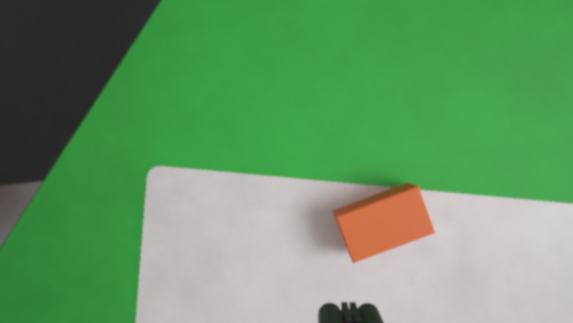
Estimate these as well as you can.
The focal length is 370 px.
what is distance of the spot at pixel (289,87) to the camera
Tell me briefly.
Somewhere near 28.8 centimeters.
Compute the depth of the block at (383,221) in camera coordinates. Tell me briefly.
Somewhere near 25.6 centimeters.
What distance is the spot at pixel (529,254) from the camera at? Answer in a sentence.
It's roughly 28.1 centimeters from the lens.
camera to the spot at pixel (241,229) distance pls
Tell me briefly.
Depth: 29.1 centimeters.
Camera distance of the spot at pixel (54,155)? Tell me briefly.
Close to 81.9 centimeters.
I'd like the distance from the camera to the spot at pixel (377,206). Tell me briefly.
25.6 centimeters from the camera.
